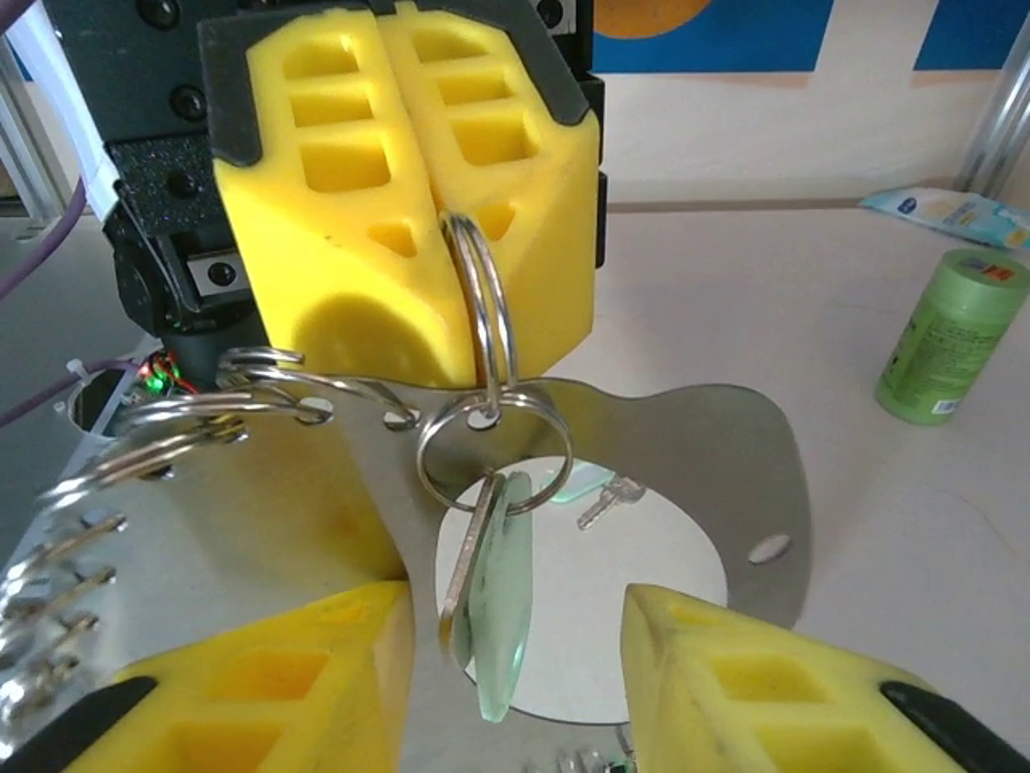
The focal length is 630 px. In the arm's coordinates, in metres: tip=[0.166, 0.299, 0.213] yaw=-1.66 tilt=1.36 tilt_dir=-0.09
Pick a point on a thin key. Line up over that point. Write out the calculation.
Thin key: pixel (620, 495)
Where the gripper would land: (520, 612)
Error right in the picture ~ 0.066 m
Error up in the picture ~ 0.198 m
Picture right, in the arm's axes = (cos(yaw), sin(yaw)) = (cos(-1.66), sin(-1.66)) = (-0.089, -0.996)
Picture up, in the arm's axes = (-sin(yaw), cos(yaw)) = (0.996, -0.089)
Move = error right * picture right + error up * picture up = 0.066 * (-0.089, -0.996) + 0.198 * (0.996, -0.089) = (0.191, -0.083) m
New position = tip + move = (0.166, 0.299) + (0.191, -0.083) = (0.357, 0.216) m
Length of the move = sqrt(0.191**2 + (-0.083)**2) = 0.208 m
Lined up before the move (within 0.02 m)? 0.208 >= 0.02, so no
